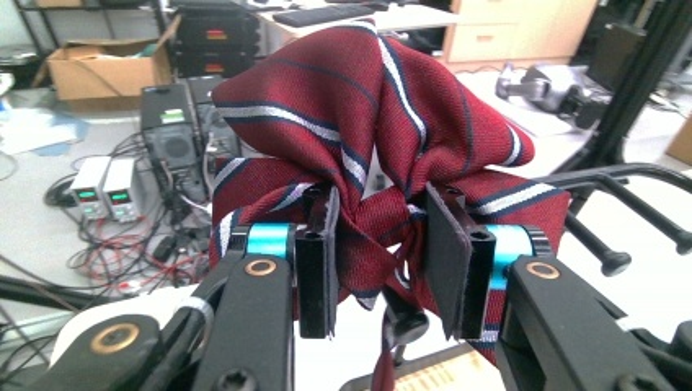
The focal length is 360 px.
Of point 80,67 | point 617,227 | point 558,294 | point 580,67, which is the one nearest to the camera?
point 558,294

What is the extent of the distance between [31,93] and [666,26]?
307.8cm

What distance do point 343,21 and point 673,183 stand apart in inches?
47.64

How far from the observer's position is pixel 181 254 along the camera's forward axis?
3.973 feet

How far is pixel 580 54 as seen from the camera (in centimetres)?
316.9

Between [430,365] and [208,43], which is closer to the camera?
[430,365]

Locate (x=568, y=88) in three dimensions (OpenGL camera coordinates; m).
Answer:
(1.345, 0.646, -2.126)

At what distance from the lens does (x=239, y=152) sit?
1.571 metres

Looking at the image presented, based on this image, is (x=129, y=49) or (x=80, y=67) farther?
(x=129, y=49)

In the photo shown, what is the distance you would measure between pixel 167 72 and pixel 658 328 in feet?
8.146

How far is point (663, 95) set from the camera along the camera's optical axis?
2.706 m

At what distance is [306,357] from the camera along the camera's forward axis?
11.34 inches

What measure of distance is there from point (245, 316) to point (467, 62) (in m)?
3.139

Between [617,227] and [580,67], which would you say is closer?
[617,227]

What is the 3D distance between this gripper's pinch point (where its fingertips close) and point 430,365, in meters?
0.220

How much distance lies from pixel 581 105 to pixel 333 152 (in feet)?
8.061

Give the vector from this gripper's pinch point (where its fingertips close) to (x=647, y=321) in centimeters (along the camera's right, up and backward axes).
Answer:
(28.0, -11.4, -22.4)

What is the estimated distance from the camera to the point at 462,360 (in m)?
0.286

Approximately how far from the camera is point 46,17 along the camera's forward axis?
2.222 meters

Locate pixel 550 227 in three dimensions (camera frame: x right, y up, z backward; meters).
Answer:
(0.056, -0.009, -0.096)

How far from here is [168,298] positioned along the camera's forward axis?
13.34 inches

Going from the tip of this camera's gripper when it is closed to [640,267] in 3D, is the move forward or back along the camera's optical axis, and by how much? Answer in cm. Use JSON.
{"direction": "forward", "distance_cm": 27.8}

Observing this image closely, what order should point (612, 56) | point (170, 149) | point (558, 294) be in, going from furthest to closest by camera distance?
point (612, 56) → point (170, 149) → point (558, 294)

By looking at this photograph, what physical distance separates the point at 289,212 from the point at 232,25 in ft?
8.488

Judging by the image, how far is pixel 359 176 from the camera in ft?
0.317

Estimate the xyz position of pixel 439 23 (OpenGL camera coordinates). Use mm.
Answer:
(366, 673, -1380)

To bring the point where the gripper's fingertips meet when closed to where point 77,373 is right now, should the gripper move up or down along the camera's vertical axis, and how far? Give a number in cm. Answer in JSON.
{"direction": "down", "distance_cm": 1.6}
